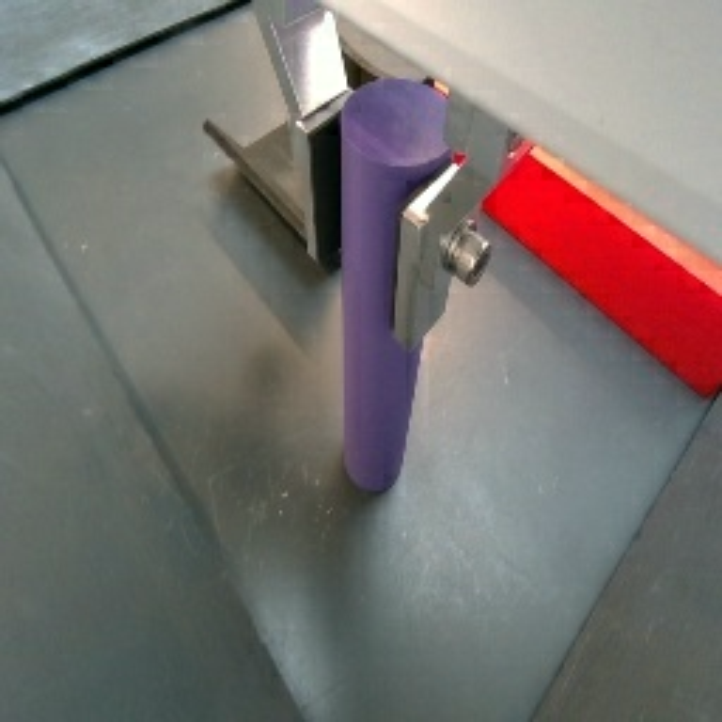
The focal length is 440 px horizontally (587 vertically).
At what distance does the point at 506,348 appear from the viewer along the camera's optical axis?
0.274 m

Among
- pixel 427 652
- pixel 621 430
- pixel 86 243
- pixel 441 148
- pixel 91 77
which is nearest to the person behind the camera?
pixel 441 148

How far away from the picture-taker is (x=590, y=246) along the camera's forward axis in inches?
10.83

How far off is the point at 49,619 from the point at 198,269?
18.9cm

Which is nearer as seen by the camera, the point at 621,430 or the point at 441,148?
the point at 441,148

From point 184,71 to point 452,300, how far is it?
12.00 inches

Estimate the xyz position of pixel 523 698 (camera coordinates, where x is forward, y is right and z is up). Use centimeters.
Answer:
(19.2, 7.5, -11.1)

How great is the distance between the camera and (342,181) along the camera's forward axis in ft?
0.431

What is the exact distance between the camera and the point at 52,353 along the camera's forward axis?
0.229 m

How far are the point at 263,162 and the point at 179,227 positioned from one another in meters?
0.075

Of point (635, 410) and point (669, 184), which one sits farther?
point (635, 410)

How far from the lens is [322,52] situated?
127 millimetres

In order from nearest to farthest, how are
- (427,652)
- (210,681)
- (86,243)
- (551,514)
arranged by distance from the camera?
(210,681), (427,652), (551,514), (86,243)

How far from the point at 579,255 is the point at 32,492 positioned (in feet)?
1.012

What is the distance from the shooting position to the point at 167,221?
320mm

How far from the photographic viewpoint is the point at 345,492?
0.760ft

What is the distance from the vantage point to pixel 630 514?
22.8cm

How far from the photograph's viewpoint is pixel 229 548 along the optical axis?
8.58 inches

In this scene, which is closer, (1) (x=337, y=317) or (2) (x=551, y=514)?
(2) (x=551, y=514)

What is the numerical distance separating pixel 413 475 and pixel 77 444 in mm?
164

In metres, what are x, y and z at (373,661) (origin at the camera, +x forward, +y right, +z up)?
(0.197, 0.009, -0.102)

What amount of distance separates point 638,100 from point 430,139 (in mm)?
67

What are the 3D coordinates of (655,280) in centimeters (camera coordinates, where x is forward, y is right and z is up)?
(25.3, 17.6, 3.5)
